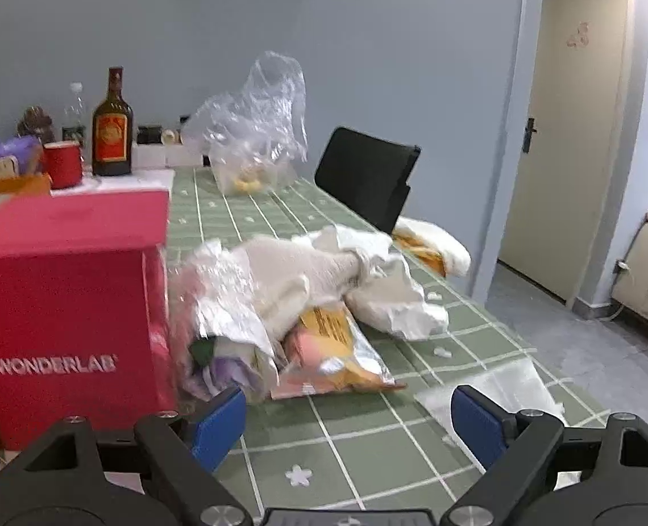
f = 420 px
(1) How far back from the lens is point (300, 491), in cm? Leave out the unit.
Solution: 18.7
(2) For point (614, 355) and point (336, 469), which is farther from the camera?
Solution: point (614, 355)
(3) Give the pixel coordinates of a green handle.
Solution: not found
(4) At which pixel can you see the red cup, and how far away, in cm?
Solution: (62, 163), 69.6 cm
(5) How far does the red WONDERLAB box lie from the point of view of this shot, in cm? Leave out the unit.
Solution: 15.7
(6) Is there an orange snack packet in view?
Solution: yes
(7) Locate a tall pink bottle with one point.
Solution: not in this picture
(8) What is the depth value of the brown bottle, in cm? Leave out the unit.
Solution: 80.5
